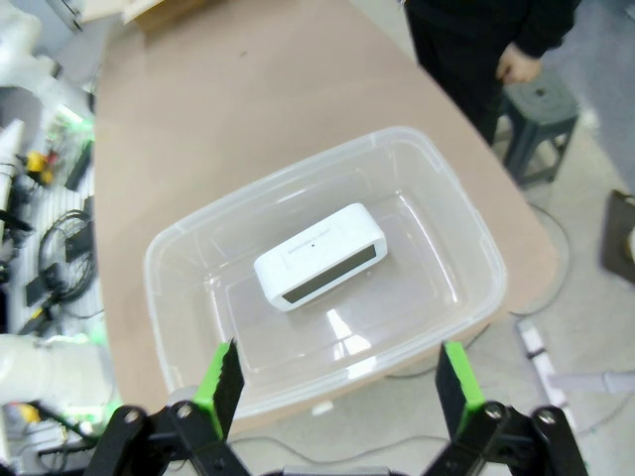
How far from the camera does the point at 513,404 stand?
3.468 ft

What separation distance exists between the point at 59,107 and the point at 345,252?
0.99m

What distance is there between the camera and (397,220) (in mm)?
423

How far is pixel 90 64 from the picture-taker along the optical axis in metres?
2.43

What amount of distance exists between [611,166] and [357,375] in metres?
1.72

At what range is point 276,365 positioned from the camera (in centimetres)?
39.6

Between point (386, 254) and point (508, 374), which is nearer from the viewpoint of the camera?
point (386, 254)

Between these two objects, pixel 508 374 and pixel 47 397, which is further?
pixel 508 374

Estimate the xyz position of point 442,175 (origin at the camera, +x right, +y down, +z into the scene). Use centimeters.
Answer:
(11.9, -6.8, 32.9)

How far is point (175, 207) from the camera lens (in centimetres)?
50.7

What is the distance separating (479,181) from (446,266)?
122mm

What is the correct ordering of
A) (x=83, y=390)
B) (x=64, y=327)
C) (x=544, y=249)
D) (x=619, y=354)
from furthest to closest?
(x=619, y=354)
(x=64, y=327)
(x=83, y=390)
(x=544, y=249)

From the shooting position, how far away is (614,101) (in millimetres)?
1360

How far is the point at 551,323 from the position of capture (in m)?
1.12

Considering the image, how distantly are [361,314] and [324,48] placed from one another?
0.45 metres

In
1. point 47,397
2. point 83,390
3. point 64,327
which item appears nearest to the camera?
point 47,397

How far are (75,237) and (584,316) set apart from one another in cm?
165.6

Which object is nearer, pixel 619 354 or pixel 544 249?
pixel 544 249

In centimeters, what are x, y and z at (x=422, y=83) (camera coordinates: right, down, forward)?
(15.6, -24.4, 49.2)

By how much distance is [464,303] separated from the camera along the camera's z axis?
14.48 inches

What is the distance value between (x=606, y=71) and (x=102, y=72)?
241.4 cm

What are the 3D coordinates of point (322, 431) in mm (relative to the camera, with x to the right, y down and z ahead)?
(16, 665, 1170)

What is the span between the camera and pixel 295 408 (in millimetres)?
351
